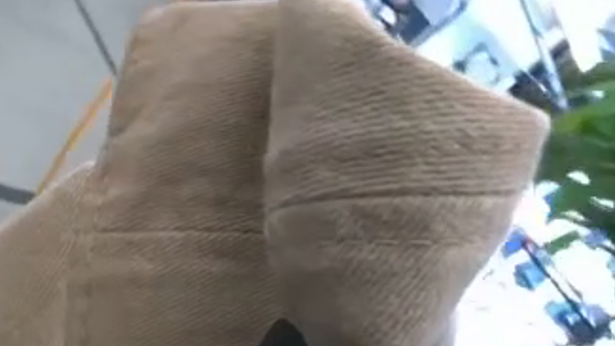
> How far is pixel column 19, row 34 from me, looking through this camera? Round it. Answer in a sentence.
The depth of pixel column 19, row 34 is 262 cm.
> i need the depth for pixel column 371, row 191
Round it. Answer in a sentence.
The camera depth at pixel column 371, row 191 is 8 cm.
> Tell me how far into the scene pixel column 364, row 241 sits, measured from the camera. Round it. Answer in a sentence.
The z-distance from the camera to pixel column 364, row 241 is 8 cm.
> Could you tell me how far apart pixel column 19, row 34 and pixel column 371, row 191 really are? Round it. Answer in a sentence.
The estimated distance from pixel column 371, row 191 to pixel column 19, row 34 is 290 cm.
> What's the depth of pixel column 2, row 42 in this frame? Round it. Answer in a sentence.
The distance between the lens and pixel column 2, row 42 is 247 cm.
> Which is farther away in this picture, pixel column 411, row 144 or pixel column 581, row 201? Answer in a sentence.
Of pixel column 411, row 144 and pixel column 581, row 201, the one sitting further away is pixel column 581, row 201.
